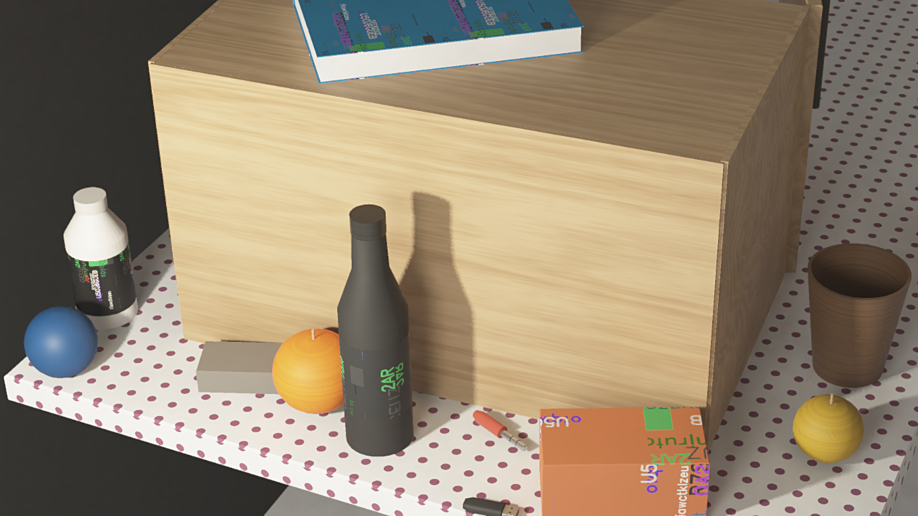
If I'm looking through this camera, how far away is the block near 237,368? (in centimeters)
165

the camera and the plug near 489,507 more than 300 cm apart? Return a boolean.
false

How much distance separates the camera from the bottle near 100,261? (in centimeters)
170

Between the spot at 415,214 and the spot at 146,244, which is at greater depth?
spot at 146,244

The spot at 603,308 or the spot at 70,447: which one is nearer the camera?
spot at 603,308

Give the depth of the cup near 850,322 relative to the camera. (in centimeters)
159

